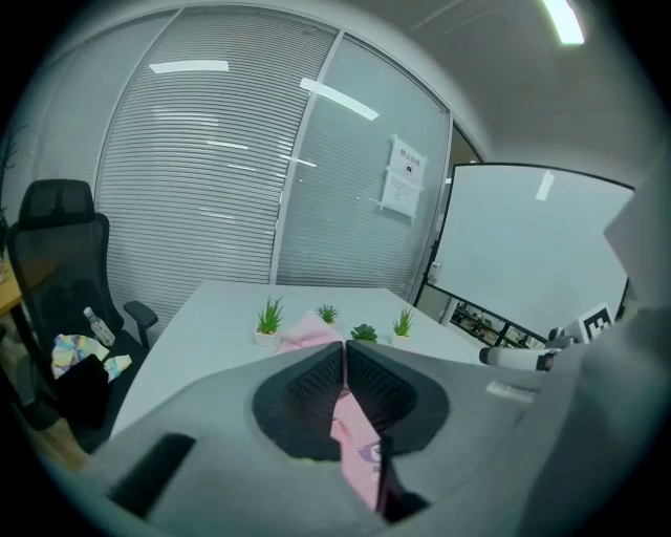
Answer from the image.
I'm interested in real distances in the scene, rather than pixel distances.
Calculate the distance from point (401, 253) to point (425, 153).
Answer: 0.77m
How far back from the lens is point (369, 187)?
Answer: 0.85m
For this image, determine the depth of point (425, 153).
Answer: 0.94m
